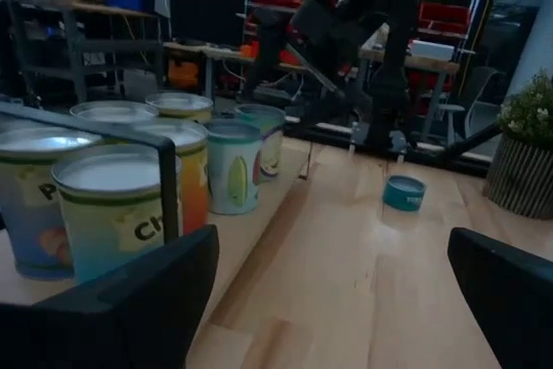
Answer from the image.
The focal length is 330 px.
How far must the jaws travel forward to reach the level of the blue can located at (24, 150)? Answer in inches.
3.7 inches

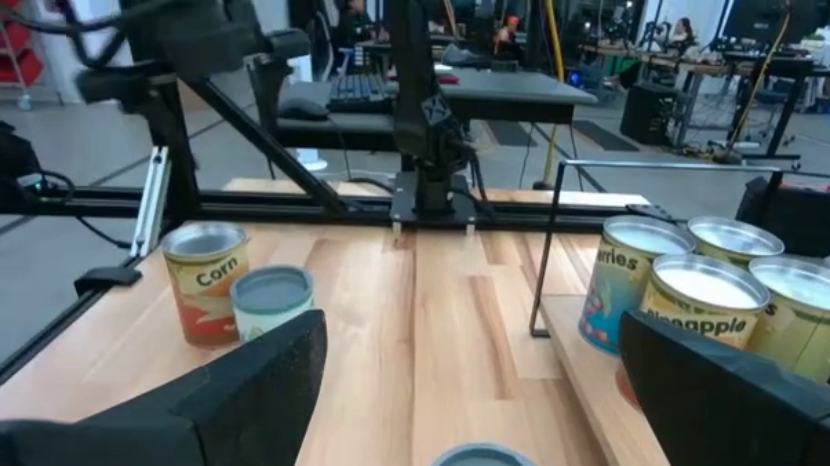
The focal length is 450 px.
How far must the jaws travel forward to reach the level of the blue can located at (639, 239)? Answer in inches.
8.7 inches

